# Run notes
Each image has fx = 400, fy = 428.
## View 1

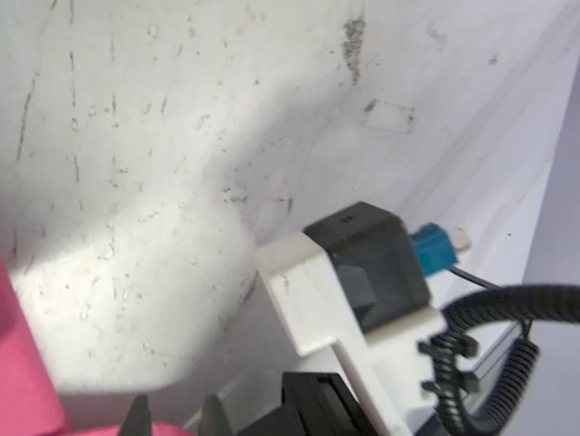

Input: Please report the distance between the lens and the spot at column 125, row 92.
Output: 11.0 centimetres
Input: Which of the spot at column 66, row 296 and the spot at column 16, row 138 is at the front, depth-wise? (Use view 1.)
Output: the spot at column 16, row 138
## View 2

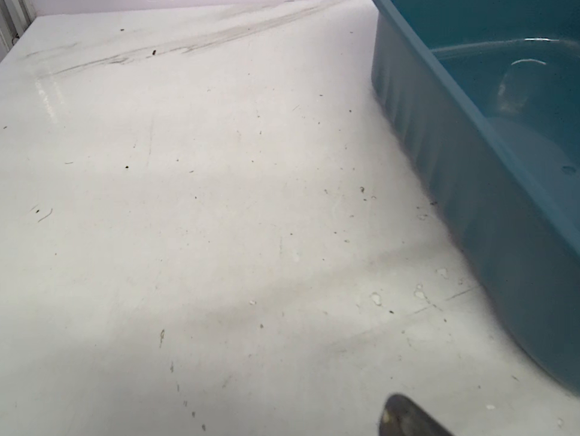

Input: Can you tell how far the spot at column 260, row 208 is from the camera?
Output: 22.5 centimetres
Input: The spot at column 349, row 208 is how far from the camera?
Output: 22.7 centimetres
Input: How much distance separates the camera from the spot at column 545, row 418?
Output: 17.6 centimetres
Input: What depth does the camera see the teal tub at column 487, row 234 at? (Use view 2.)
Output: 18.4 centimetres
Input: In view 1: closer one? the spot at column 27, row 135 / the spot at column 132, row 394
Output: the spot at column 27, row 135
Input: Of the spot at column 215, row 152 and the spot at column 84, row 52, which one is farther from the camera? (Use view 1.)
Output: the spot at column 215, row 152
